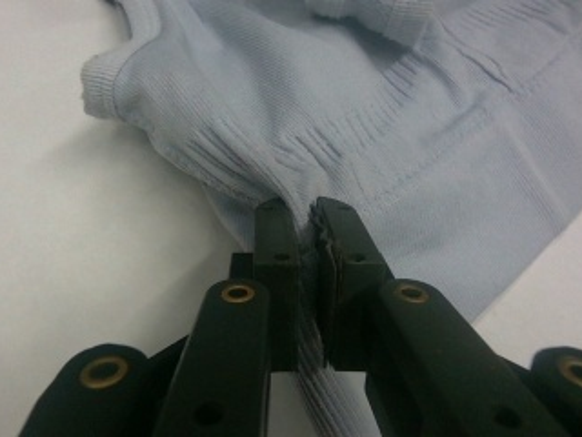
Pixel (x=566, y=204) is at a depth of 17.7 cm.
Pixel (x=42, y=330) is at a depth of 12.2 cm.
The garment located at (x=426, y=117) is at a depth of 17.9 cm.
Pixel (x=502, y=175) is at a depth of 17.5 cm.
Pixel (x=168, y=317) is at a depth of 13.0 cm.
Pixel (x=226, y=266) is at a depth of 14.1 cm.
